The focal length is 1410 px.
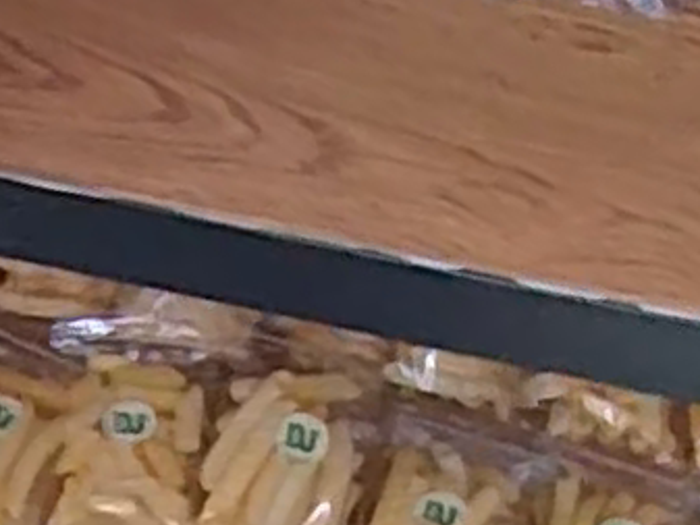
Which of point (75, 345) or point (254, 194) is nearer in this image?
point (254, 194)

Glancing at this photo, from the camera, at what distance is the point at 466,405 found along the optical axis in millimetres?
873

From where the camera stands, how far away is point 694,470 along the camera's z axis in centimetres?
85.4

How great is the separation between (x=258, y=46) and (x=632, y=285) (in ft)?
0.591

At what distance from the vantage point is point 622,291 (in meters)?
0.510

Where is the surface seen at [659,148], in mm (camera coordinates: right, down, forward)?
(122, -45, 556)

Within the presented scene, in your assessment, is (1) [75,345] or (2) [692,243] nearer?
(2) [692,243]

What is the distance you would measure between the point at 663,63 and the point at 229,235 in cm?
19.8

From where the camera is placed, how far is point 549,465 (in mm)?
849

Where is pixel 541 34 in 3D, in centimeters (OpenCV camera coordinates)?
(8.0, -9.5, 58.7)

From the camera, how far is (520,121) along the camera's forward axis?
0.559 meters

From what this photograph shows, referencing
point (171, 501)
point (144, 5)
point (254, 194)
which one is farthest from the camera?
point (171, 501)

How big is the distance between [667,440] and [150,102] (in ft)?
1.438

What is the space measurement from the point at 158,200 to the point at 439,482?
0.330 meters

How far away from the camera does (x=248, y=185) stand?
1.728 feet

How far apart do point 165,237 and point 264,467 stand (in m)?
0.281

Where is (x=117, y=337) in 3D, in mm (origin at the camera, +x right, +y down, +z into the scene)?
(-141, 45, 849)

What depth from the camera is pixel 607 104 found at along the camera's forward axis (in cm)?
56.8

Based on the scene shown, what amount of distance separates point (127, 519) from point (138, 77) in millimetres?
310

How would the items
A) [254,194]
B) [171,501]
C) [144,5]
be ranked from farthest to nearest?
1. [171,501]
2. [144,5]
3. [254,194]

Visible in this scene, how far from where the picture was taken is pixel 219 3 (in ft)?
1.936

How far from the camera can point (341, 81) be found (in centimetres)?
56.0

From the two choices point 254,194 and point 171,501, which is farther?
point 171,501
